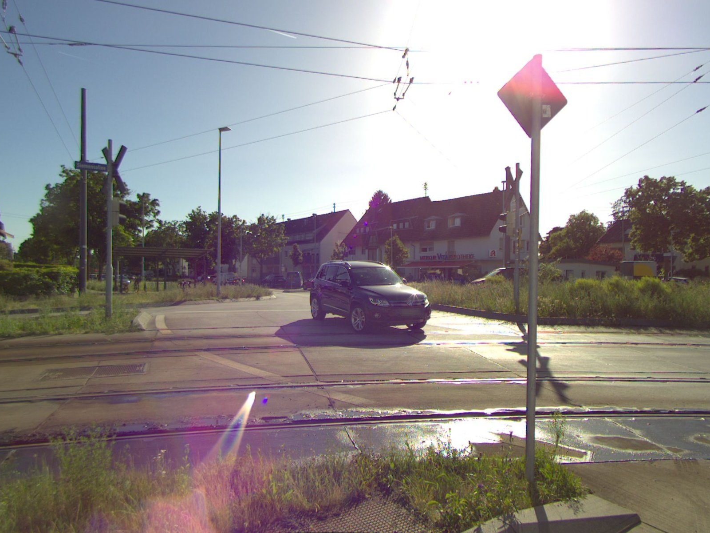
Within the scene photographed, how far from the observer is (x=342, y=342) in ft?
28.6

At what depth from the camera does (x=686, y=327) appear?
11535 millimetres

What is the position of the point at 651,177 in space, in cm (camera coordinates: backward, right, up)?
(-4394, 2867, 835)

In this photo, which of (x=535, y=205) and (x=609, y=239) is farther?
(x=609, y=239)

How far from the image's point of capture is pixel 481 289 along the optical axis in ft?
47.6

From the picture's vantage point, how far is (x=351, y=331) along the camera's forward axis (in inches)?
403

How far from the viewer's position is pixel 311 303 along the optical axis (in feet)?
42.1

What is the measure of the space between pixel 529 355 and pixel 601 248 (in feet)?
220

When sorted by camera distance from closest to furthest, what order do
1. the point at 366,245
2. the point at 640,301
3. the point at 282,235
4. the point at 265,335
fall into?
the point at 265,335 → the point at 640,301 → the point at 366,245 → the point at 282,235

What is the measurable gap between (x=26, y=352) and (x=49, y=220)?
5171 centimetres

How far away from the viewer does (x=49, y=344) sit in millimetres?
7848

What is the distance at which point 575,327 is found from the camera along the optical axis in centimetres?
1114

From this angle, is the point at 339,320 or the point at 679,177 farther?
the point at 679,177

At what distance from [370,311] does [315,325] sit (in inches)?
64.4

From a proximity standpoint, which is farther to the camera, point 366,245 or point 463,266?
point 366,245

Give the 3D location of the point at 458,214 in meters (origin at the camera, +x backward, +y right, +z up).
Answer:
(-50.53, 11.77, 5.68)

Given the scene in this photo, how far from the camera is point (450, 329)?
10396 millimetres

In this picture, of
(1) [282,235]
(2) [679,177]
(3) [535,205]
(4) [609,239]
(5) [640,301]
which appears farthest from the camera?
(4) [609,239]

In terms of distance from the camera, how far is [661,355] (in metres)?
7.89

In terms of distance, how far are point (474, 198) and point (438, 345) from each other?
46.4m

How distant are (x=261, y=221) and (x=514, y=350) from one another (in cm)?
6179

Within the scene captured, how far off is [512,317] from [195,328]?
8679mm

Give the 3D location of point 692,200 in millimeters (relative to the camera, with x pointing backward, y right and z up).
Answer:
(-41138, 30503, 5687)
